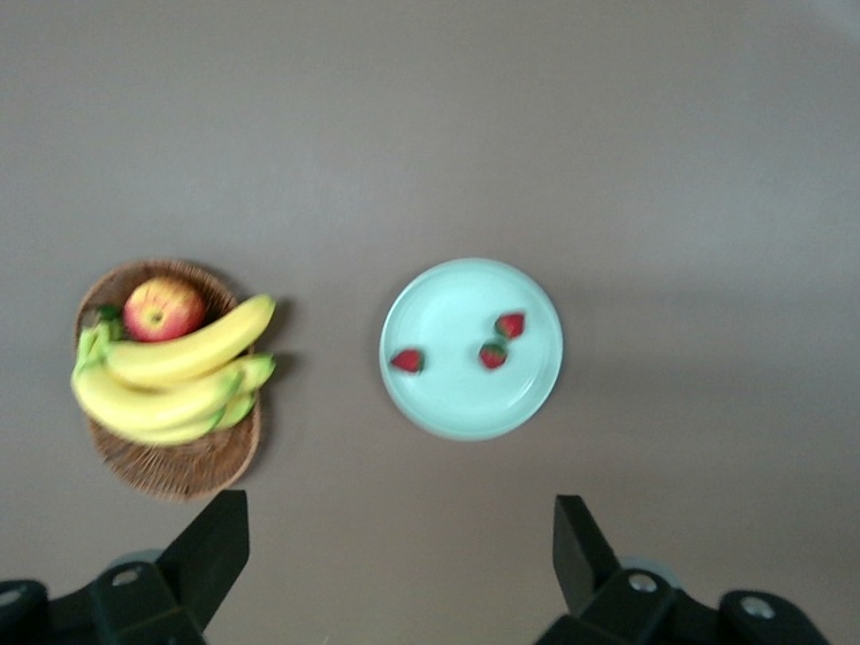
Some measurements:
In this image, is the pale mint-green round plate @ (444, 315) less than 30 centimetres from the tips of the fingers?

No.

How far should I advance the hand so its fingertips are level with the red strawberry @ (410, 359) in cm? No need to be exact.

41

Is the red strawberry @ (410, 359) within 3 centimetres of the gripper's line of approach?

Yes.

